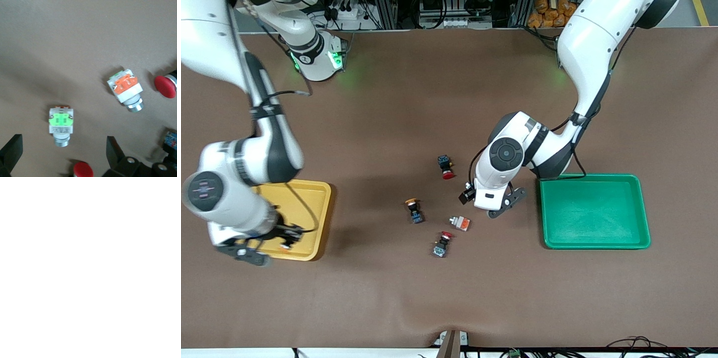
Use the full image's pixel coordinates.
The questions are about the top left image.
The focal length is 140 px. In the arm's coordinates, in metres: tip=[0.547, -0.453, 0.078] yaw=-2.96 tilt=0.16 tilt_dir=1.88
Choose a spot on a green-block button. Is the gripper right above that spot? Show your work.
Green-block button: at (60, 123)
Where the gripper would land: (66, 122)
Error right in the image ≈ -0.007 m
Error up in the image ≈ -0.002 m
Image right, in the arm's axes = (cos(yaw), sin(yaw)) = (cos(-2.96), sin(-2.96)) = (-0.984, -0.181)
Image up, in the arm's axes = (-sin(yaw), cos(yaw)) = (0.181, -0.984)
Move = error right * image right + error up * image up = -0.007 * (-0.984, -0.181) + (-0.002) * (0.181, -0.984) = (0.007, 0.003) m
Goal = tip + move = (0.547, -0.453) + (0.007, 0.003) = (0.554, -0.450) m
Distance to move = sqrt(0.007^2 + 0.003^2) = 0.008 m
Lined up (within 0.02 m)? 0.008 < 0.02, so yes
